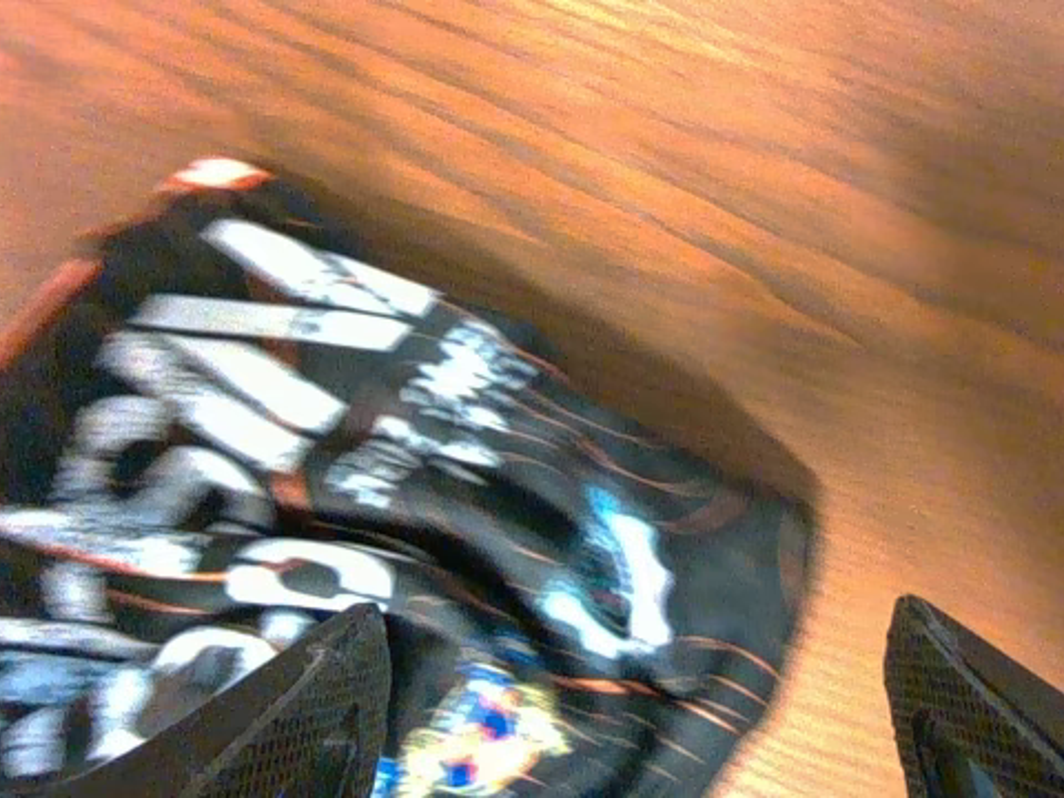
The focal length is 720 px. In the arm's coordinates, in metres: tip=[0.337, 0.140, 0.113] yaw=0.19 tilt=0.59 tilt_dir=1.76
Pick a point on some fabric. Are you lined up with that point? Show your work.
Fabric: pixel (267, 442)
Where the gripper would land: (634, 590)
Gap right in the image ≈ -0.097 m
Gap up in the image ≈ 0.037 m
Image right, in the arm's axes = (cos(yaw), sin(yaw)) = (cos(0.19), sin(0.19)) = (0.982, 0.189)
Image up, in the arm's axes = (-sin(yaw), cos(yaw)) = (-0.189, 0.982)
Move = gap right * image right + gap up * image up = -0.097 * (0.982, 0.189) + 0.037 * (-0.189, 0.982) = (-0.102, 0.018) m
Goal = tip + move = (0.337, 0.140) + (-0.102, 0.018) = (0.235, 0.158) m
Distance to move = sqrt((-0.102)^2 + 0.018^2) = 0.104 m
Lined up (within 0.02 m)? 0.104 >= 0.02, so no
